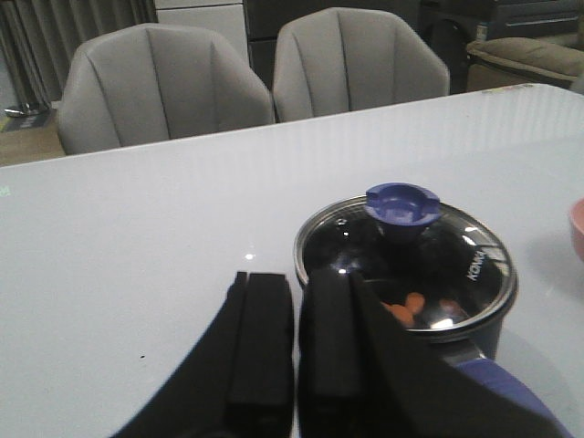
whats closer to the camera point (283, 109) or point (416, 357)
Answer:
Point (416, 357).
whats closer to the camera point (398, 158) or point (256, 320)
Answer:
Point (256, 320).
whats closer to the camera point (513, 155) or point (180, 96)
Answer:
Point (513, 155).
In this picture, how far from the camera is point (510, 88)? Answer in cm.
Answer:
105.2 centimeters.
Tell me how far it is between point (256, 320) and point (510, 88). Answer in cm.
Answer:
112.5 centimeters.
